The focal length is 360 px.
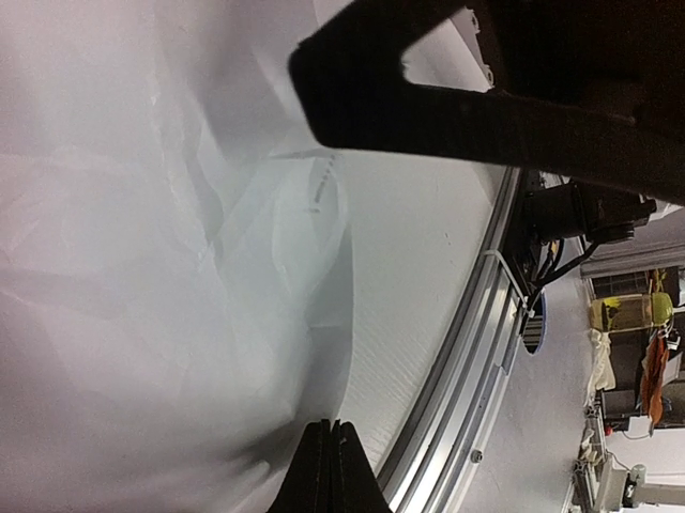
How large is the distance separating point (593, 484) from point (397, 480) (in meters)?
0.699

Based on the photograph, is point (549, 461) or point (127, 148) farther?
point (549, 461)

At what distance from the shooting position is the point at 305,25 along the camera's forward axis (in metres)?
0.222

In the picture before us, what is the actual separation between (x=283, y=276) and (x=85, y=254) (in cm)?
9.5

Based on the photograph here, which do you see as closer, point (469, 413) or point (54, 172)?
point (54, 172)

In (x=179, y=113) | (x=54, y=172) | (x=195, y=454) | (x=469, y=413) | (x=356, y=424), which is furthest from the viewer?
(x=469, y=413)

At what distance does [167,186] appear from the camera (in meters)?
0.147

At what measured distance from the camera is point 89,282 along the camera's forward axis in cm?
11.8

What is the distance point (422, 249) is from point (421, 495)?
0.179 metres

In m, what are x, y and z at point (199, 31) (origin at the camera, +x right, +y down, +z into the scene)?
(-0.073, -0.119, 0.165)

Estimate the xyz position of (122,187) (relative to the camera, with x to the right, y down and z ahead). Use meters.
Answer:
(-0.087, -0.026, 0.132)

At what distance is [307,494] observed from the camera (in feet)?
0.199

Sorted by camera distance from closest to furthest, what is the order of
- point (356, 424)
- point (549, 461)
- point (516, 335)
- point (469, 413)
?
point (356, 424) → point (469, 413) → point (516, 335) → point (549, 461)

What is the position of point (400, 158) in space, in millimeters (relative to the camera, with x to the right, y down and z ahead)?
(51, -69, 266)

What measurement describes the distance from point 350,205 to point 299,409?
12.3 centimetres

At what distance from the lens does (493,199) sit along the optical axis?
369 millimetres

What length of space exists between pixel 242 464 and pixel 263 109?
0.182 metres

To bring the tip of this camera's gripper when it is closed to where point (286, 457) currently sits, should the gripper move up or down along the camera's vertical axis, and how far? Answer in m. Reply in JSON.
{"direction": "down", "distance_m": 0.053}

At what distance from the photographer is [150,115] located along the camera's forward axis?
0.472 feet

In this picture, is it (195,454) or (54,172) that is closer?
(54,172)

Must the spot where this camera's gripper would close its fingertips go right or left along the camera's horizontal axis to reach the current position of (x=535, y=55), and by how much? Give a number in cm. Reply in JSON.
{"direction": "right", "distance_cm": 6.1}

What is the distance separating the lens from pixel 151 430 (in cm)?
12.3

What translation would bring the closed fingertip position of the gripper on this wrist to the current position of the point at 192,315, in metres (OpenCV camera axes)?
(-0.060, -0.024, 0.052)

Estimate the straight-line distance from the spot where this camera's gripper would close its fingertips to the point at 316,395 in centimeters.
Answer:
9.3

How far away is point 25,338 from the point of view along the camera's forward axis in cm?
9.8

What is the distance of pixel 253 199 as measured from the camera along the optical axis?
0.580 feet

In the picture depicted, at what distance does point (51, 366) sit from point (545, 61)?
19.6 cm
